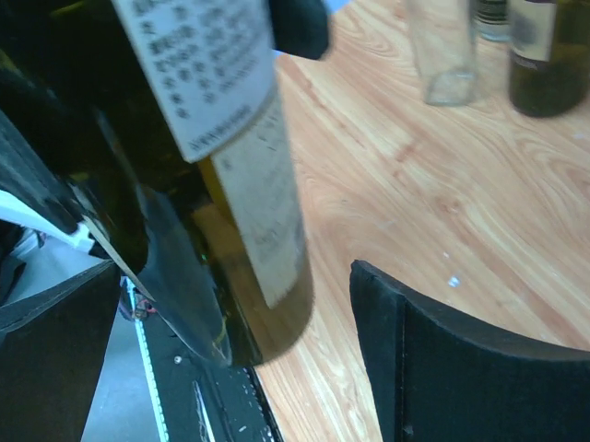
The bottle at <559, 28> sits 36 cm from the gripper's fingertips.
